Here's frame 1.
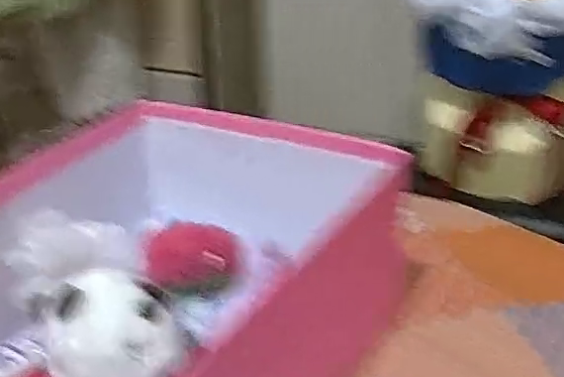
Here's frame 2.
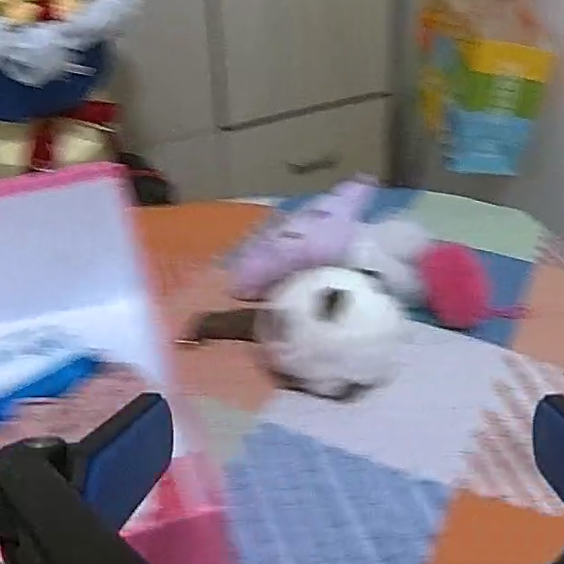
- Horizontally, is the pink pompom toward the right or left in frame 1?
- left
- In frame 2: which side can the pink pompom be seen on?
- right
